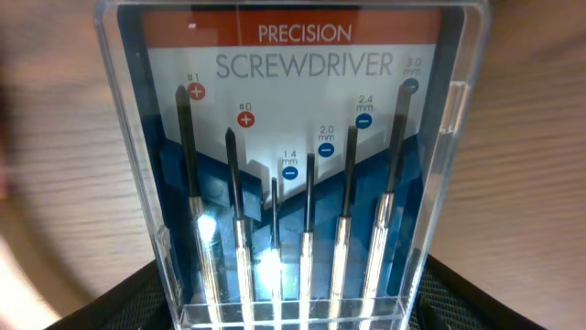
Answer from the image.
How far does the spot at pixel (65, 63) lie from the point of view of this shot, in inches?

3.4 inches.

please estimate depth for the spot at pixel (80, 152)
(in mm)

101 millimetres.

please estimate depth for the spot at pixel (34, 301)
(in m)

0.141 metres.

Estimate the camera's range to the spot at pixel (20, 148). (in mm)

99 millimetres.

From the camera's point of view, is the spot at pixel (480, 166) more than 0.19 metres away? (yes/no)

No.

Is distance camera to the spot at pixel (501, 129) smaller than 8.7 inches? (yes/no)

Yes.

